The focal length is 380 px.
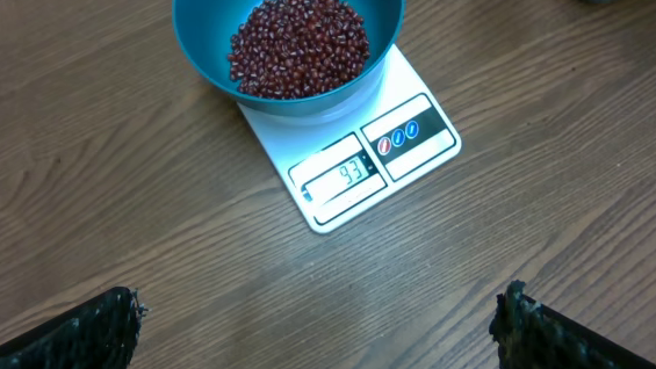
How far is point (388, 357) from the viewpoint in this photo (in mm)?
304

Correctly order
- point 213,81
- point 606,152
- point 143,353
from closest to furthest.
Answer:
point 213,81 → point 143,353 → point 606,152

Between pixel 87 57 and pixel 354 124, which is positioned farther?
pixel 87 57

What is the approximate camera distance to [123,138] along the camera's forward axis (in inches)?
13.89

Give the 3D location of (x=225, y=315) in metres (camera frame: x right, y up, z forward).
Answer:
(-0.085, -0.108, 0.313)

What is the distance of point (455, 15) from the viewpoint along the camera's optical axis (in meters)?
0.380

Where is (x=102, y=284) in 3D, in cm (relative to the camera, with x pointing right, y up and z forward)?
(-19.3, -8.6, 31.9)

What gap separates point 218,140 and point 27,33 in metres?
0.247

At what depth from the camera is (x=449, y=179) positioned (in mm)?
338

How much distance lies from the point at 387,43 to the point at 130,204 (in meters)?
0.260

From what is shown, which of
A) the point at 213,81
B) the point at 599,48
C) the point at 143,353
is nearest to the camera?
the point at 213,81

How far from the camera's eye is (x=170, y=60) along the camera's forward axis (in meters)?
0.373

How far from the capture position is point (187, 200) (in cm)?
33.7

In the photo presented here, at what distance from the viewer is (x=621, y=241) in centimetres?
32.3

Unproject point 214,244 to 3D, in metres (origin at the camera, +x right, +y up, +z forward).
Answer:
(-0.099, -0.052, 0.327)

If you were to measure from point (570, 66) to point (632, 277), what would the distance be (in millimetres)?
199

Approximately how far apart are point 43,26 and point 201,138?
22.3cm

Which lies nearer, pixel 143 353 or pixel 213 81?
pixel 213 81

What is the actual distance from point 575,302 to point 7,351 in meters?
0.365

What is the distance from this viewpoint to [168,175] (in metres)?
0.343

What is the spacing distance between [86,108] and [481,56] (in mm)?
390

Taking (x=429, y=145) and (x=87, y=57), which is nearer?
(x=429, y=145)

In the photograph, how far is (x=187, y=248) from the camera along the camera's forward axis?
0.326 metres
